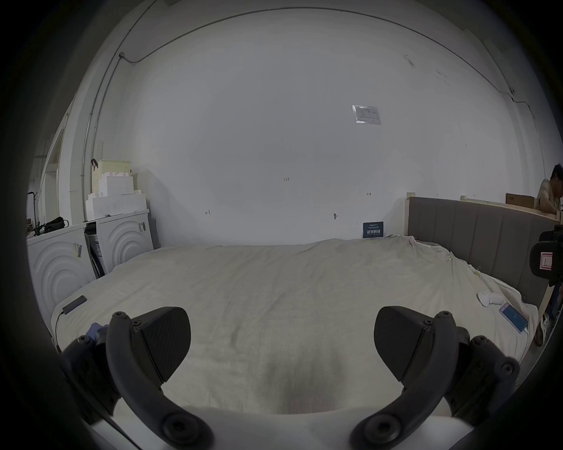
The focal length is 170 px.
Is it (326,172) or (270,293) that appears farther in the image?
(326,172)

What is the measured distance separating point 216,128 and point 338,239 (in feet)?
4.163

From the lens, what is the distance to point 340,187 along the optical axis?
1.140 metres

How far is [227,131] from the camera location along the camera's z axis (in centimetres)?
113.2

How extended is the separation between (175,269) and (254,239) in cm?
62.6

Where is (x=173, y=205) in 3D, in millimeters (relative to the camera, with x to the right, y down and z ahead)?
(-951, -173, 1279)

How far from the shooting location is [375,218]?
1.152 metres

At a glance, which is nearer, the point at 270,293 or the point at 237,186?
the point at 270,293

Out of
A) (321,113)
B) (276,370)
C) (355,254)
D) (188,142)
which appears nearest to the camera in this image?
(276,370)

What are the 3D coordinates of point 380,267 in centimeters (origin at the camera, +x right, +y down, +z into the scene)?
(44.2, 19.0, 65.4)

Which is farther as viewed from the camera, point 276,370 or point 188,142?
point 188,142

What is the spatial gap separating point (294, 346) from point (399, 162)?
1.391 m

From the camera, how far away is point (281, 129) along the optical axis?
1.101 meters

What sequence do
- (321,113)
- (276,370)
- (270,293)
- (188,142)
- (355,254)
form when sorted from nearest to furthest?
(276,370) < (270,293) < (355,254) < (321,113) < (188,142)

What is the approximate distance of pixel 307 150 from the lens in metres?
1.115

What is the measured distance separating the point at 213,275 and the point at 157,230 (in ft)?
3.626

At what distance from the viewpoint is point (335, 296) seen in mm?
514

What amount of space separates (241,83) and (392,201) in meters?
1.548

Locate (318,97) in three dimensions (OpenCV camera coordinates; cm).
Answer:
(27.7, -96.9, 102.3)

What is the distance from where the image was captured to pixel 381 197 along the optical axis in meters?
1.120

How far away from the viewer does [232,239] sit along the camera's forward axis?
1.273 meters

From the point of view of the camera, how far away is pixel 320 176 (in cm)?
114.0

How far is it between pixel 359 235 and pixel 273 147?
36.07 inches
